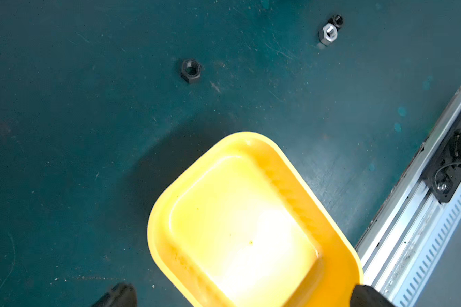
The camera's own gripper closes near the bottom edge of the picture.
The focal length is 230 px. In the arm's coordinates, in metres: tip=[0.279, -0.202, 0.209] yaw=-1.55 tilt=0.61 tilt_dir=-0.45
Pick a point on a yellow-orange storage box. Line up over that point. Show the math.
Yellow-orange storage box: at (238, 236)
Going straight down, the gripper lands at: (196, 222)
Error right in the image ≈ 0.053 m
Error up in the image ≈ -0.019 m
Image right, in the arm's axes = (cos(yaw), sin(yaw)) = (cos(-1.55), sin(-1.55)) = (0.021, -1.000)
Image up, in the arm's axes = (-sin(yaw), cos(yaw)) = (1.000, 0.021)
Move = error right · image right + error up · image up = 0.053 · (0.021, -1.000) + (-0.019) · (1.000, 0.021) = (-0.018, -0.053) m
New position = tip + move = (0.279, -0.202) + (-0.018, -0.053) = (0.261, -0.255) m
Length of the move = √((-0.018)² + (-0.053)²) = 0.056 m
Already lined up (within 0.02 m)? 0.056 ≥ 0.02, so no
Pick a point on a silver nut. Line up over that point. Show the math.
Silver nut: at (329, 34)
Going straight down, the gripper lands at: (196, 222)
Error right in the image ≈ 0.191 m
Error up in the image ≈ 0.251 m
Image right, in the arm's axes = (cos(yaw), sin(yaw)) = (cos(-1.55), sin(-1.55)) = (0.021, -1.000)
Image up, in the arm's axes = (-sin(yaw), cos(yaw)) = (1.000, 0.021)
Move = error right · image right + error up · image up = 0.191 · (0.021, -1.000) + 0.251 · (1.000, 0.021) = (0.255, -0.186) m
New position = tip + move = (0.279, -0.202) + (0.255, -0.186) = (0.534, -0.388) m
Length of the move = √(0.255² + (-0.186)²) = 0.316 m
Already lined up (within 0.02 m)? 0.316 ≥ 0.02, so no
